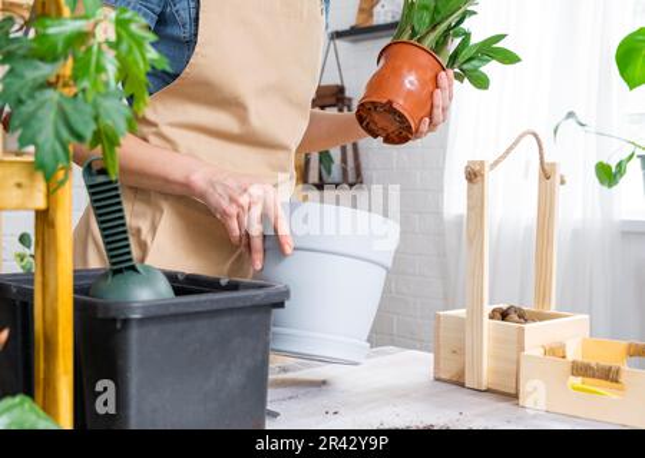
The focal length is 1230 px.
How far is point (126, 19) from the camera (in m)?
0.951
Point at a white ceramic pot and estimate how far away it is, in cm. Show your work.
Position in the image: (330, 281)
Opposite edges: (313, 358), (347, 208)
Size in pixels = √((347 − 313)² + (358 − 208)²) = 154 px
Physical size ≈ 17.4 cm
Distance = focal length × physical size / size in pixels = 1230 × 17.4 / 154 = 139.0 cm
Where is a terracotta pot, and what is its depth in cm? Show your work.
Position in the image: (400, 92)
Opposite edges: (380, 136), (420, 45)
Size in pixels = √((420 − 380)² + (136 − 45)²) = 99 px
Physical size ≈ 12.5 cm
Distance = focal length × physical size / size in pixels = 1230 × 12.5 / 99 = 155.3 cm
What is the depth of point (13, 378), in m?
1.182
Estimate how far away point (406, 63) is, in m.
1.522
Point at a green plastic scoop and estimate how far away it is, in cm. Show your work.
Position in the image: (119, 245)
Opposite edges: (89, 159), (138, 299)
Size in pixels = √((138 − 89)² + (299 − 159)²) = 148 px
Physical size ≈ 13.0 cm
Distance = focal length × physical size / size in pixels = 1230 × 13.0 / 148 = 108.0 cm
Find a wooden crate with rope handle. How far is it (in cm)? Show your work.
Position in the image: (472, 325)
Opposite edges: (483, 388), (532, 130)
Size in pixels = √((532 − 483)² + (388 − 130)²) = 263 px
Physical size ≈ 35.1 cm
Distance = focal length × physical size / size in pixels = 1230 × 35.1 / 263 = 164.2 cm
